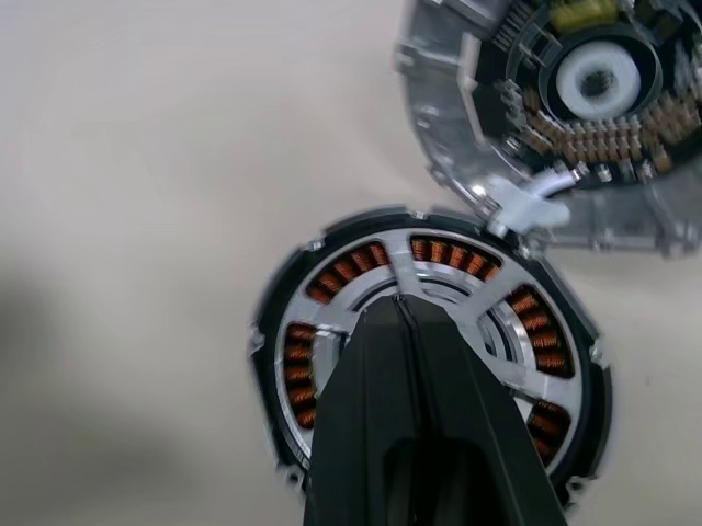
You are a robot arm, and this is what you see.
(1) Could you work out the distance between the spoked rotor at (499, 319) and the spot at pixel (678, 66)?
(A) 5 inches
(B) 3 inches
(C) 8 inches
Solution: (B)
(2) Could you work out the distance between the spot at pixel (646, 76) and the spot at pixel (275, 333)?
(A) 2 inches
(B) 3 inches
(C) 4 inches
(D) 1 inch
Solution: (C)
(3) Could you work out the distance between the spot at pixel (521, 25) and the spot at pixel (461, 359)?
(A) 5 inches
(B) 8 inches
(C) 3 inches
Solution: (C)
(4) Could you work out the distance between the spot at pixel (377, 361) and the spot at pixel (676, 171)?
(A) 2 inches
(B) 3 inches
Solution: (B)
